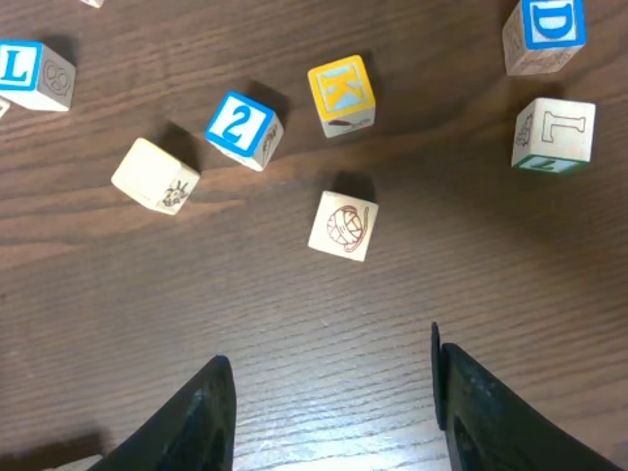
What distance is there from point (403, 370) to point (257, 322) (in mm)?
88

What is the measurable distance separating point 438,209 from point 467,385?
181 mm

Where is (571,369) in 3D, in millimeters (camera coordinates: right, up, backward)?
(143, -74, -230)

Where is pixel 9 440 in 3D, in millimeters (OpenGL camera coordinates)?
(-183, -123, -259)

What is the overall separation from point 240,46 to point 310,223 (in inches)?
4.75

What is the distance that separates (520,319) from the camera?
0.235 m

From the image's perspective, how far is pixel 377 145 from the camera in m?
0.252

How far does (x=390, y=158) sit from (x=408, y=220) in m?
0.038

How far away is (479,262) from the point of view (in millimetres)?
240

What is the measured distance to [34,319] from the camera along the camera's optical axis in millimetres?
264

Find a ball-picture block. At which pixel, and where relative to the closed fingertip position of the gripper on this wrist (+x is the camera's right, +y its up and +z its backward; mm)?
(343, 225), offset (13, 40, -124)

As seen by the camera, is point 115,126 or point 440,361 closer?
point 440,361

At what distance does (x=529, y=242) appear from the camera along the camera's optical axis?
0.783ft

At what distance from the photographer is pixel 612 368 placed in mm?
228

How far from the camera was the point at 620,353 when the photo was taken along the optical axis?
0.228 m

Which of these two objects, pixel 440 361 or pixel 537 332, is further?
pixel 537 332

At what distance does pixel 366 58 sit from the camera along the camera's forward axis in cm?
25.7

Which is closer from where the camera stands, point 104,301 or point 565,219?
point 565,219
